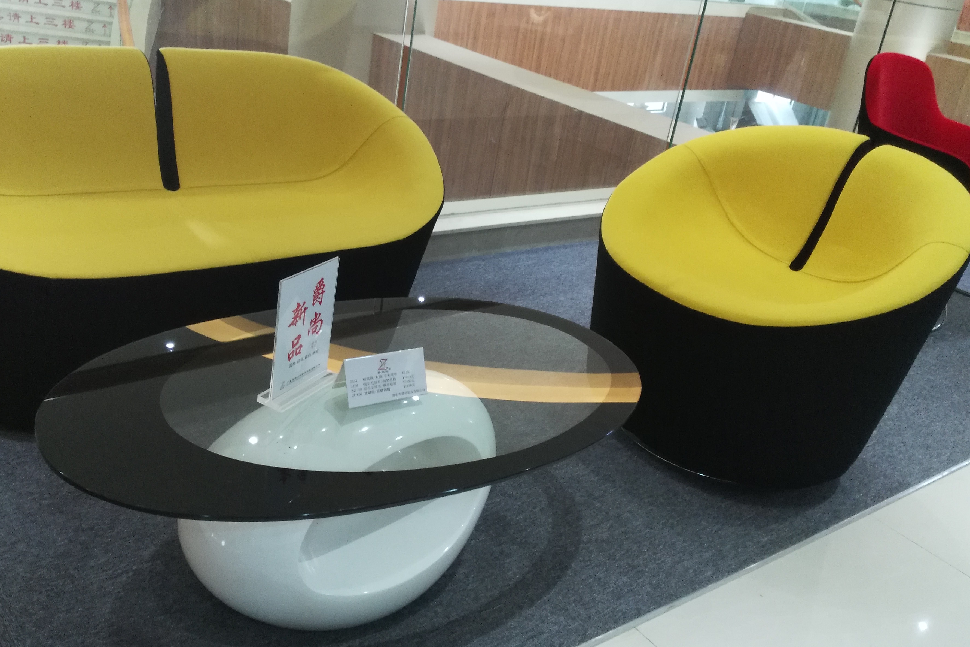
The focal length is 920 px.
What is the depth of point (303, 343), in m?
1.45
